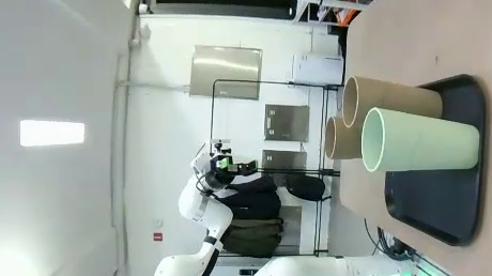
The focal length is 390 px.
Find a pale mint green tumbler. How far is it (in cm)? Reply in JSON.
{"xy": [400, 142], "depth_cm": 47.8}
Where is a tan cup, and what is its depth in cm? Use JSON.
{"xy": [365, 94], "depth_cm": 57.9}
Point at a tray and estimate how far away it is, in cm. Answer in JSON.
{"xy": [439, 202], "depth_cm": 63.6}
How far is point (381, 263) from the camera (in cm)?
106.5
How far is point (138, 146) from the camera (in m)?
4.148
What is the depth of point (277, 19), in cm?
427.0
